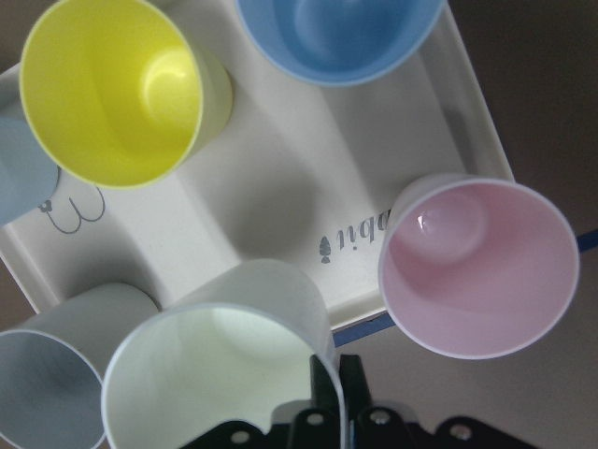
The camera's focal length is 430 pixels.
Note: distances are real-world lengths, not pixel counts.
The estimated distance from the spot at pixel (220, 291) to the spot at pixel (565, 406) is 24.2 cm.
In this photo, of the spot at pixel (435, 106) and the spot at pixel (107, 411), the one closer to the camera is the spot at pixel (107, 411).
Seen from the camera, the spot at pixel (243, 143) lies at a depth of 24.3 cm.
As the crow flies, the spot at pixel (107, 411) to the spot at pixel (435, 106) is 20.0 cm.
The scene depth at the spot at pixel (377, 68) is 15.5 cm.
